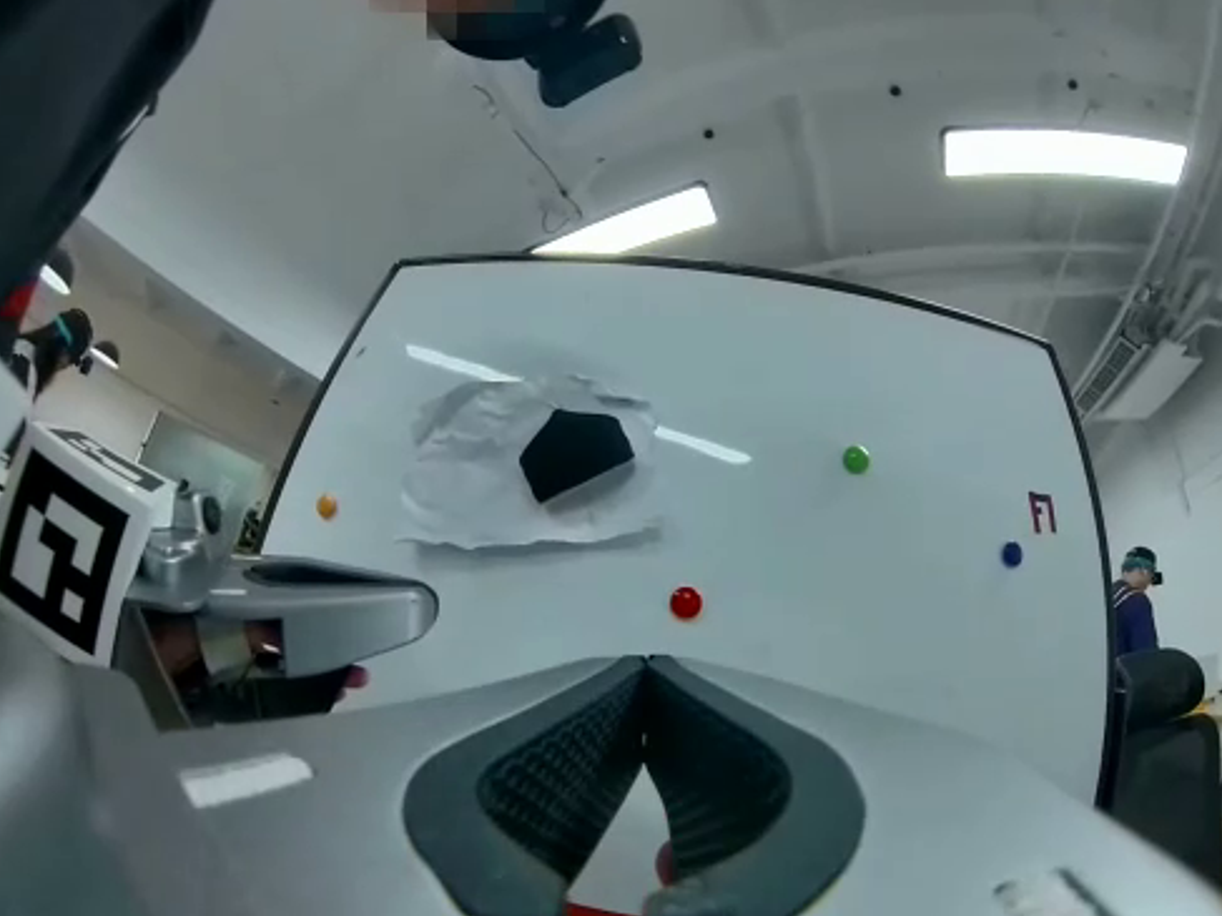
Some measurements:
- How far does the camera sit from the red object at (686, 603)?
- about 13.8 inches
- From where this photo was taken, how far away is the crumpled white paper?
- about 15.8 inches
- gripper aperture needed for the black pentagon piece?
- about 4.2 inches
